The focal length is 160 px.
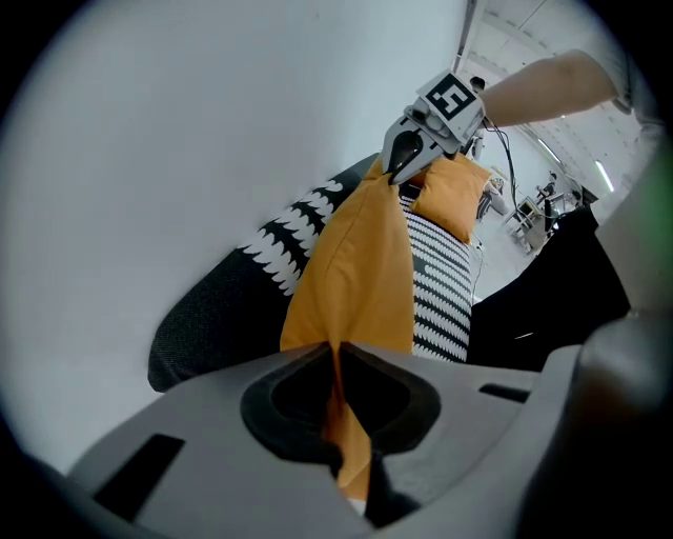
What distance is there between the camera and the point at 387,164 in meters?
0.245

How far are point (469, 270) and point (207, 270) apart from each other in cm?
96.2

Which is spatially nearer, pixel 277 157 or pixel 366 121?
pixel 277 157

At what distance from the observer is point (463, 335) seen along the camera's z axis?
0.458 meters

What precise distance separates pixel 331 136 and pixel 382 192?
14.6 cm

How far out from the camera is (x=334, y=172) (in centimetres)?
31.9

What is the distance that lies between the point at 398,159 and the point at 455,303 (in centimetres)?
57.0

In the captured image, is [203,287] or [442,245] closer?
[203,287]

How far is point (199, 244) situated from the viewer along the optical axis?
13.3 centimetres

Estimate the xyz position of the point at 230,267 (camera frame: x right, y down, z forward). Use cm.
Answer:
(-12.8, 0.3, 17.9)

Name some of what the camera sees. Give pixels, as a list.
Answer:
- orange fabric (352, 274)

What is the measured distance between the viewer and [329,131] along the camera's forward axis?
22.0 cm

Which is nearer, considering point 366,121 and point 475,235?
point 366,121

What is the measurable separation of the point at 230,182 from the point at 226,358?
19.6 centimetres

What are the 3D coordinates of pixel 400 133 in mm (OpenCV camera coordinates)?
(112, -220, 207)

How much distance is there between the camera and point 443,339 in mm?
438

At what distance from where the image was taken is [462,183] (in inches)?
29.61

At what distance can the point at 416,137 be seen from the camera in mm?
204
